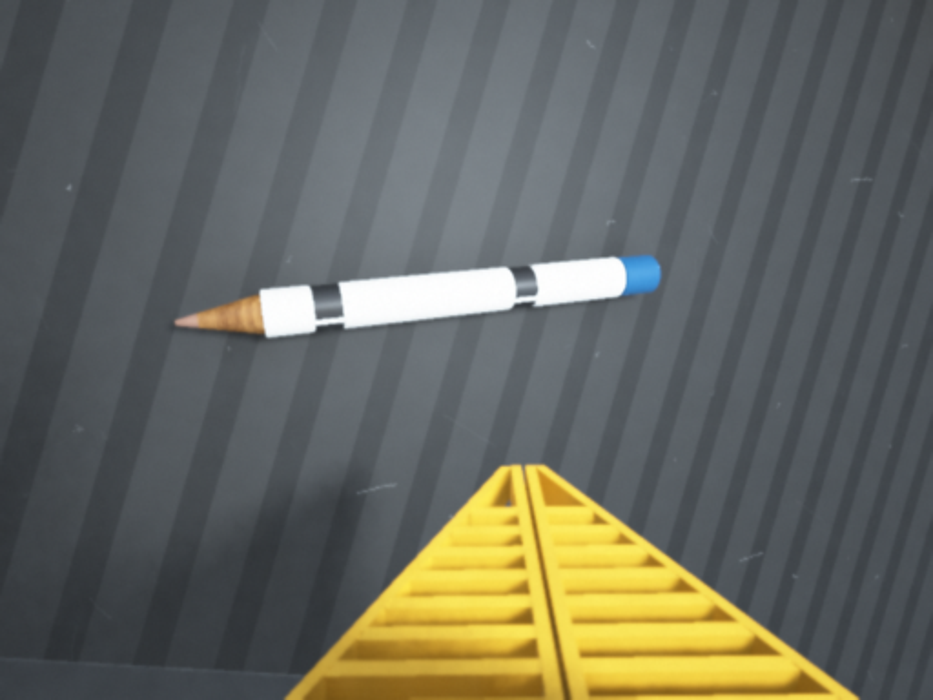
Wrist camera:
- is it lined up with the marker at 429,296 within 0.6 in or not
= No.
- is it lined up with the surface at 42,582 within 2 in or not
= No.
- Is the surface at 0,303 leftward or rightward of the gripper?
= left
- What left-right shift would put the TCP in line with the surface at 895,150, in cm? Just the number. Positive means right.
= 16
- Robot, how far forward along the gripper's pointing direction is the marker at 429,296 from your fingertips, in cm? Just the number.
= 6
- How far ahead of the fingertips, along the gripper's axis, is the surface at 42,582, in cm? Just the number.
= 2
